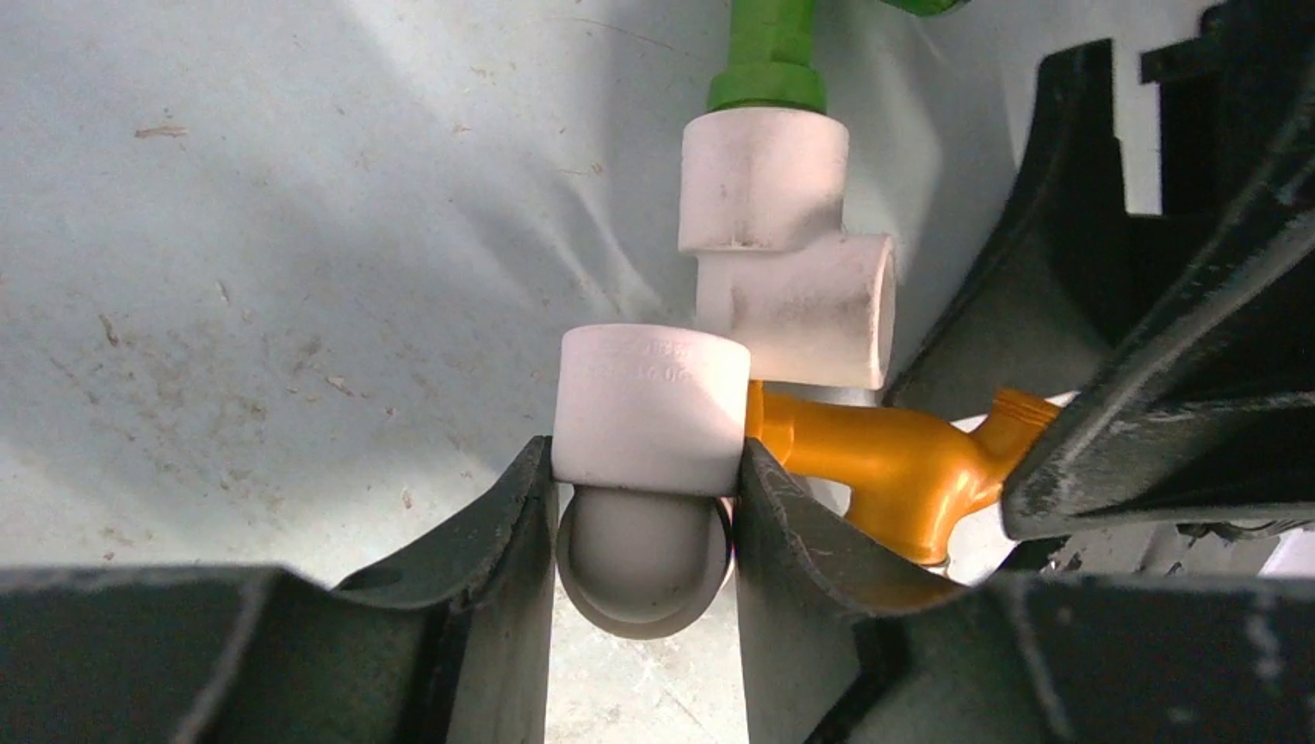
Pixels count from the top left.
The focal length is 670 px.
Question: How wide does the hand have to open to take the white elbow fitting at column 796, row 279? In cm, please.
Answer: I'd put it at 4.4 centimeters.

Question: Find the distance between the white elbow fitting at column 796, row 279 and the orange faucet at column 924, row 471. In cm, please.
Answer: My estimate is 6.3 centimeters.

